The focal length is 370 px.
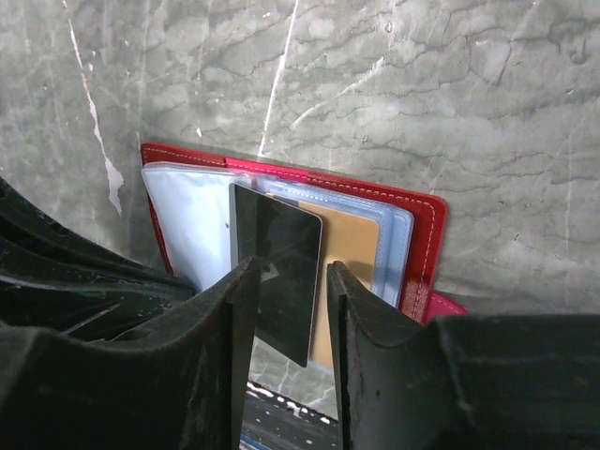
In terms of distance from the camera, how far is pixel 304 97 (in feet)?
0.484

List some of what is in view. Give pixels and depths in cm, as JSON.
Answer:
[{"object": "dark card", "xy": [277, 272], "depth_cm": 17.7}]

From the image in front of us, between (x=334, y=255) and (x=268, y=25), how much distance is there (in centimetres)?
9.5

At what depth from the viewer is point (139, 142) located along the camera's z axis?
0.207m

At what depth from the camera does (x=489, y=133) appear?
12.0 cm

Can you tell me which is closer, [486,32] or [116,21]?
[486,32]

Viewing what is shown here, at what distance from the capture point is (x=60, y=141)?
0.246m

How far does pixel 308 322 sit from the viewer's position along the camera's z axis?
17.9 cm

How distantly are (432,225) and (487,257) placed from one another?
0.023 meters

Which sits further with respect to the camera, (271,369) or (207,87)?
(271,369)

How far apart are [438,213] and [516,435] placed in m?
0.115

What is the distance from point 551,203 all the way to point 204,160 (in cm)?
14.6

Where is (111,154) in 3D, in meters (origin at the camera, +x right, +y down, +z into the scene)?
(-0.120, -0.042, 0.225)

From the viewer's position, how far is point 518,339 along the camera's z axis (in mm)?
33

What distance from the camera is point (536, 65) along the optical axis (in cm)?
10.7

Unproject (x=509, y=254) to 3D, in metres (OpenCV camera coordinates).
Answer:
(0.073, 0.012, 0.132)

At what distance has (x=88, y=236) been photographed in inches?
10.93
